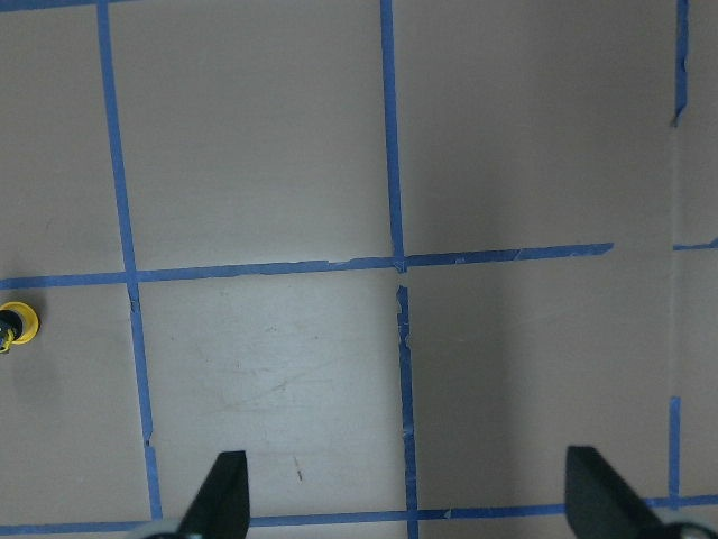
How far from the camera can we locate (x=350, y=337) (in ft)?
1.550

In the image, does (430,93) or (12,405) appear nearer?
(430,93)

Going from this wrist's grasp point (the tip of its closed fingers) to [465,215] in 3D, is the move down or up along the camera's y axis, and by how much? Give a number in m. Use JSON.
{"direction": "up", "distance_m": 0.107}

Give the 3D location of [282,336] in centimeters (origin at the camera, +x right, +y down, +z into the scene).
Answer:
(-7.3, 5.9, 47.4)

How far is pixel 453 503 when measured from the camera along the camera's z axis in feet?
1.605

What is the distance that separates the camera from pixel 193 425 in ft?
1.596

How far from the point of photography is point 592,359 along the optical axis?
18.49 inches

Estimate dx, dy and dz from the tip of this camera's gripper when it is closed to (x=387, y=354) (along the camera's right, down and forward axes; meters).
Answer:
(0.011, 0.018, 0.313)

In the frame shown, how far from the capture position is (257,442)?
48.7 cm

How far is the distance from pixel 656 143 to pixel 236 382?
427 mm

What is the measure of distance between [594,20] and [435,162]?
0.175 meters

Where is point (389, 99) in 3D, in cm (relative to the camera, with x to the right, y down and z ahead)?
(2.4, -14.8, 44.7)

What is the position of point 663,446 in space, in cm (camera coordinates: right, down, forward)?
(27.7, 16.1, 47.8)

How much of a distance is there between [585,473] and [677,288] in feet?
1.309

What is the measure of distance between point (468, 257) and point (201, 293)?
242 mm

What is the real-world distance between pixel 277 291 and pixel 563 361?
26.6 centimetres

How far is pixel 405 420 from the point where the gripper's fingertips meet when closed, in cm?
33.1

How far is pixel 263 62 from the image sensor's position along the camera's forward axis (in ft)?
1.462

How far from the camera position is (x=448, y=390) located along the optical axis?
47.6cm

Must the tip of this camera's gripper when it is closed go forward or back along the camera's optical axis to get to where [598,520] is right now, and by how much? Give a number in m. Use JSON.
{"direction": "back", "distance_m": 0.036}

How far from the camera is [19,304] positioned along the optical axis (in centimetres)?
46.6

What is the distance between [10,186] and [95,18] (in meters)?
0.167

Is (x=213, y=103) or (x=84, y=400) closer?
(x=213, y=103)

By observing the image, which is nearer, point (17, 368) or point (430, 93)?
point (430, 93)

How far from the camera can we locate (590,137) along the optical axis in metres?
0.446
